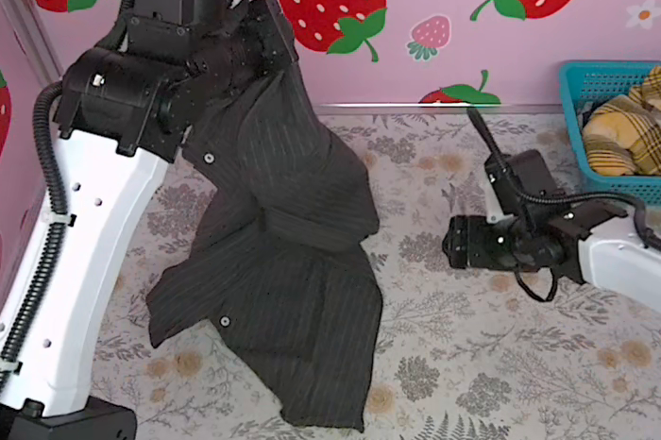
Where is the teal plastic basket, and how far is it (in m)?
(584, 82), 1.173 m
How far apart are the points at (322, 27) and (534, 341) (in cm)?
59.9
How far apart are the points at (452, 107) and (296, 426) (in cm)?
66.2
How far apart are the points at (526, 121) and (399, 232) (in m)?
0.34
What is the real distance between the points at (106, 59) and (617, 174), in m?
0.79
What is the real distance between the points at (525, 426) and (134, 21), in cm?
68.6
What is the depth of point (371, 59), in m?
1.19
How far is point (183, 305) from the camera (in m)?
0.90
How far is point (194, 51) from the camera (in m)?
0.53
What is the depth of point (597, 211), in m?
0.69
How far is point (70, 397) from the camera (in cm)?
44.6
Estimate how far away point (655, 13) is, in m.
1.13
